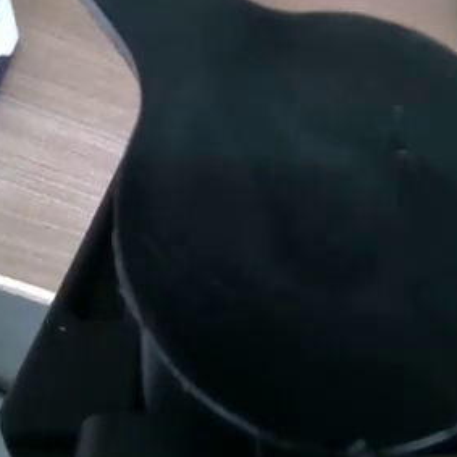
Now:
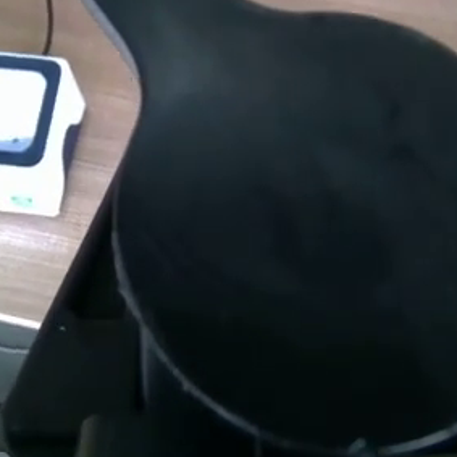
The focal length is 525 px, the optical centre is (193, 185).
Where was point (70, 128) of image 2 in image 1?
[0, 58]
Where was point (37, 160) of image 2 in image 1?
out of view
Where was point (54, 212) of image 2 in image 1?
out of view
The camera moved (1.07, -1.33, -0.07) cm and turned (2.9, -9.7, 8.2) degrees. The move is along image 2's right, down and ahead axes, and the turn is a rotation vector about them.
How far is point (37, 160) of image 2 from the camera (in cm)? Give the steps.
Same point in image 1: out of view, so can't triangulate
Depth ~ 38.3 cm
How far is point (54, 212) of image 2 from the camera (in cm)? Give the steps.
Same point in image 1: out of view, so can't triangulate
Depth ~ 41.8 cm
